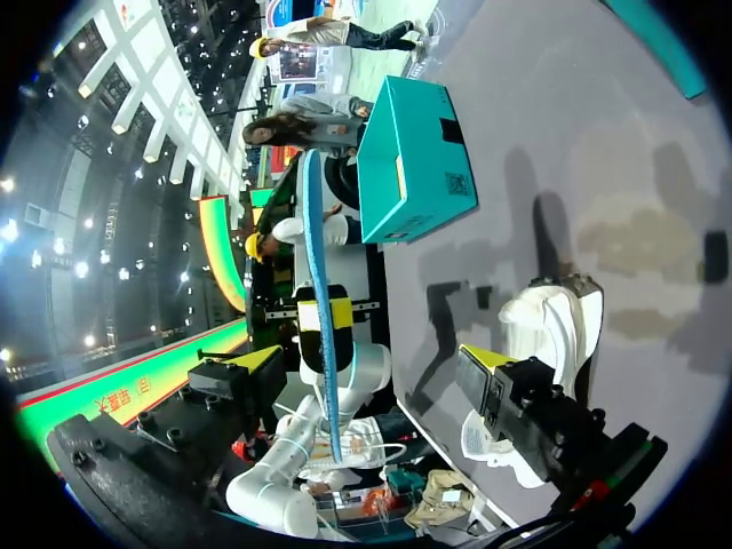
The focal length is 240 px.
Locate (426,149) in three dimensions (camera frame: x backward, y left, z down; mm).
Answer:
(-380, -94, -197)

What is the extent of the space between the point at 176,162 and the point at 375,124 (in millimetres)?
7102

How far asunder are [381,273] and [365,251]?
0.32m

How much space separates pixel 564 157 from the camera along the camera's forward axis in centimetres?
20.1

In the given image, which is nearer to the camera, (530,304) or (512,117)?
(530,304)

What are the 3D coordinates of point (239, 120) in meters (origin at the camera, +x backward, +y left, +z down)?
(-5.975, 4.233, -4.590)

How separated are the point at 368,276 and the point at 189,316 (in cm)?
576.0

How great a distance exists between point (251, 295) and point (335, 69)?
5.88 meters

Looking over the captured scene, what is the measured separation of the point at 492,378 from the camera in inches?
3.07

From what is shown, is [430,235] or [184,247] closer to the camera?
[430,235]

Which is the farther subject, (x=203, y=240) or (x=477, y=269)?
(x=203, y=240)

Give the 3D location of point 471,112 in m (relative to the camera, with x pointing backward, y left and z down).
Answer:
(-0.362, -0.187, -0.281)

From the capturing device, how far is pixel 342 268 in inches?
104.00

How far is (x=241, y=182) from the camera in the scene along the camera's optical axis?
643.7 centimetres

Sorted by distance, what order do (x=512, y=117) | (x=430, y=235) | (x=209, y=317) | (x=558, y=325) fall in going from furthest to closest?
(x=209, y=317) → (x=430, y=235) → (x=512, y=117) → (x=558, y=325)

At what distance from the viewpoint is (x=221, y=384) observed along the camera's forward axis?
2.31 inches

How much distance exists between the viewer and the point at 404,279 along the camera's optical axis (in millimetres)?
786

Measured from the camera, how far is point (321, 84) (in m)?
5.51

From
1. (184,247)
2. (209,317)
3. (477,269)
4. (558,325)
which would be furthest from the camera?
(209,317)

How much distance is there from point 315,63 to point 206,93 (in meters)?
3.46

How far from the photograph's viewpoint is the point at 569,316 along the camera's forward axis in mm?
163

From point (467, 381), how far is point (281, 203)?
2826 mm

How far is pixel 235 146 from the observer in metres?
6.15
